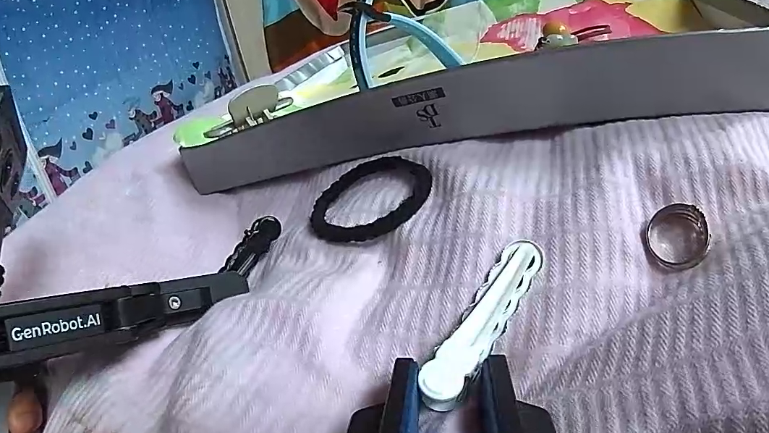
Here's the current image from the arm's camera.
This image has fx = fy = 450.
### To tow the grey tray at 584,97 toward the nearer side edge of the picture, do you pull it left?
no

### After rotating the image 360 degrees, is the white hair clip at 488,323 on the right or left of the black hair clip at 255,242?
right

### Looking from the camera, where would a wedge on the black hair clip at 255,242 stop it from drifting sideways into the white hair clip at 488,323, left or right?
right

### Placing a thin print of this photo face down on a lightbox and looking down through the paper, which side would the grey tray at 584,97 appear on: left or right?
left

